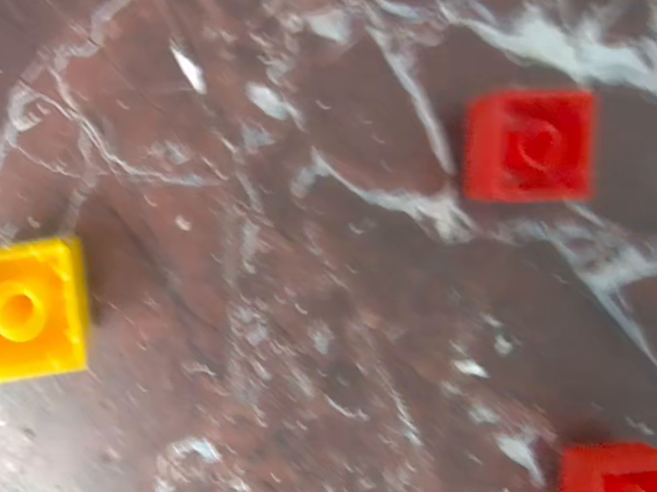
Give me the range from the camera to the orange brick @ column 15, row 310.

14.6 centimeters.

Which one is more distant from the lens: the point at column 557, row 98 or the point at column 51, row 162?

The point at column 557, row 98.

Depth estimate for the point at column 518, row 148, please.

20.9 centimeters.

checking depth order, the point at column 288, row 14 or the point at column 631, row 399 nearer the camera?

The point at column 288, row 14.

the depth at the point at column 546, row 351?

24.5 centimeters.

